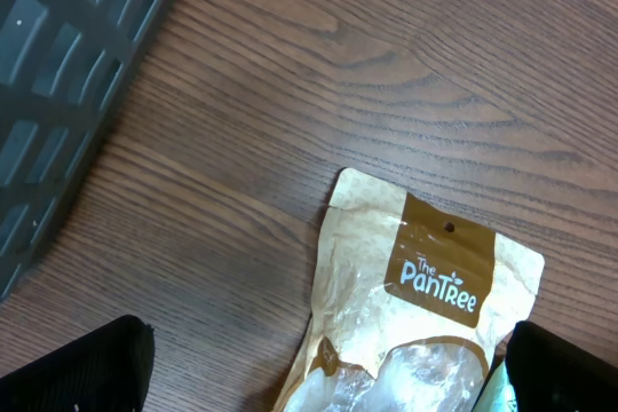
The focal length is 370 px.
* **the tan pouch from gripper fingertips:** 135 mm
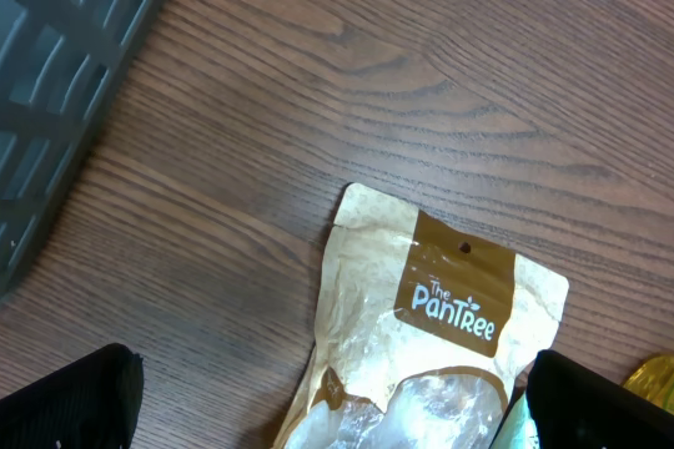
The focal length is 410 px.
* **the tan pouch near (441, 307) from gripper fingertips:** 135 mm
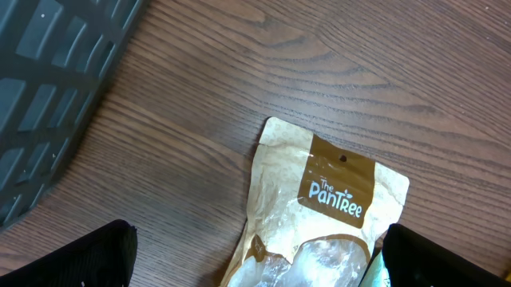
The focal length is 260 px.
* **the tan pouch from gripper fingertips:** 135 mm
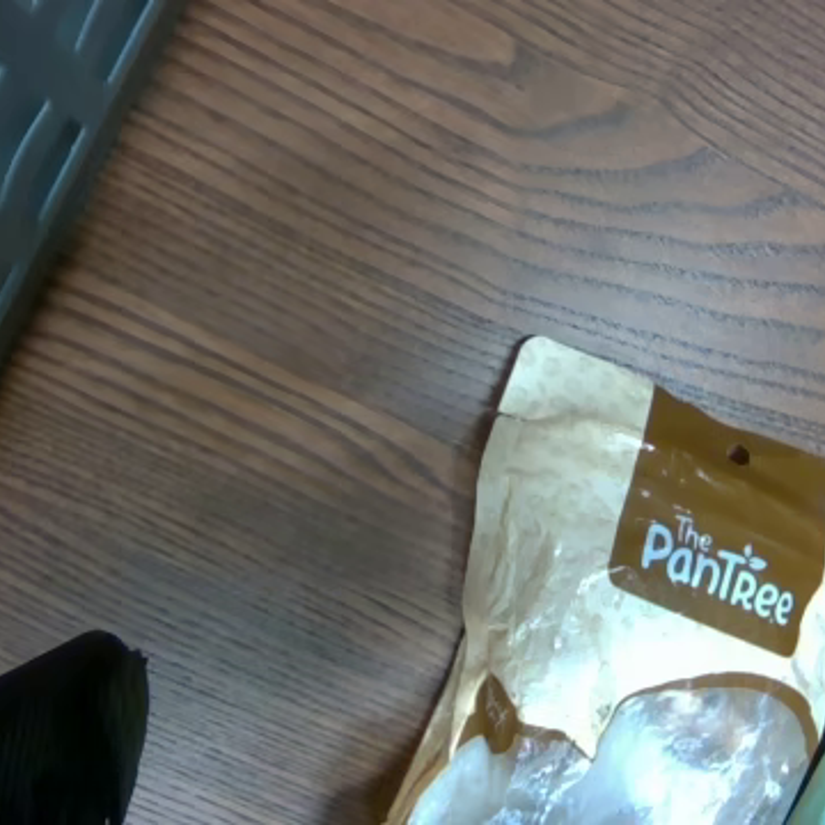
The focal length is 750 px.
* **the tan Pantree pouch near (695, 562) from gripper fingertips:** 134 mm
